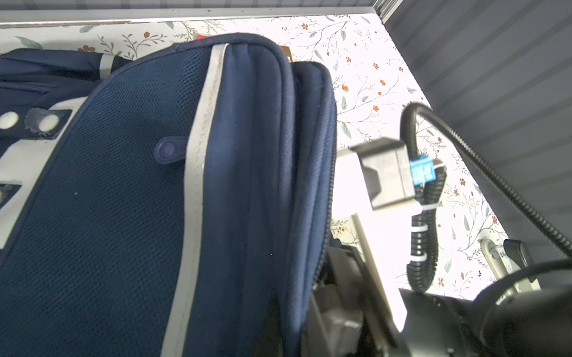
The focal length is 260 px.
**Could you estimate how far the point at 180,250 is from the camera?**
121 mm

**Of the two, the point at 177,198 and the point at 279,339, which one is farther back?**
the point at 177,198

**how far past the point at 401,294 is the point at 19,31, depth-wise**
152 mm

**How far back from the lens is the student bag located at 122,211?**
138 mm

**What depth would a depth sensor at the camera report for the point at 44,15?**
335 mm

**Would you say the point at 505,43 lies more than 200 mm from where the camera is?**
yes

